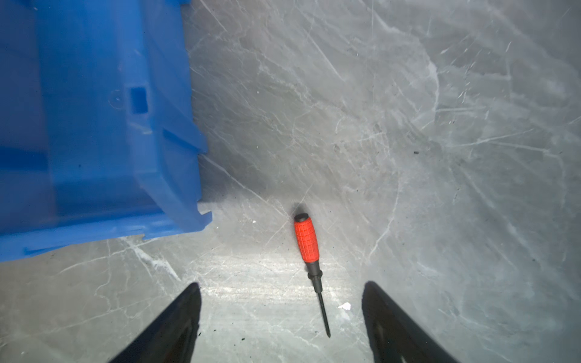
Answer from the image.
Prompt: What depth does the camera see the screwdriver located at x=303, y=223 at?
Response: 19.2 cm

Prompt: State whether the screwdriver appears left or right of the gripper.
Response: right

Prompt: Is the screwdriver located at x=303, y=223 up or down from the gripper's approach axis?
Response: down

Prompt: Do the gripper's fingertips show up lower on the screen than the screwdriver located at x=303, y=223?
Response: yes

